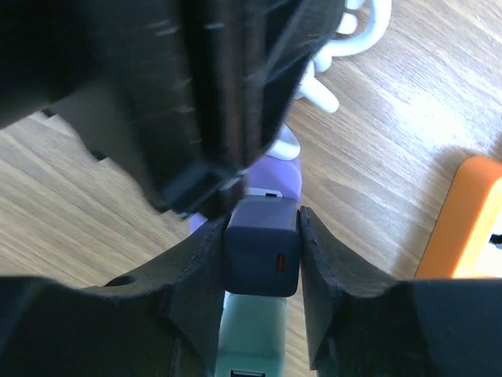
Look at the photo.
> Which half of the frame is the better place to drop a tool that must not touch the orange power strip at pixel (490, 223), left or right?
left
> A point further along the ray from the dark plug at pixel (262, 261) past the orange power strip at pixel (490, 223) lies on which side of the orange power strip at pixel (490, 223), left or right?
right
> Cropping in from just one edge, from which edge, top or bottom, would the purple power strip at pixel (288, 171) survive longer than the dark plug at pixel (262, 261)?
bottom
